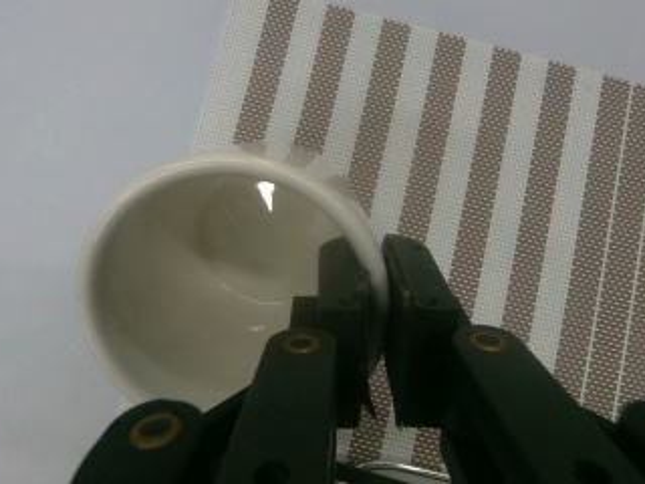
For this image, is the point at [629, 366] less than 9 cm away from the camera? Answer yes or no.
no

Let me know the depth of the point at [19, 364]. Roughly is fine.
16 cm

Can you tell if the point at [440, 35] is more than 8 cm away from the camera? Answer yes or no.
yes

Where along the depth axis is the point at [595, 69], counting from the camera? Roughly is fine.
17 cm

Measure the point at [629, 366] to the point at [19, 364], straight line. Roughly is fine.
22 cm

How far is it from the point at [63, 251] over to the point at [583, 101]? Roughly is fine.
21 cm

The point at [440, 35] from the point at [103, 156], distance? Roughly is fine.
14 cm

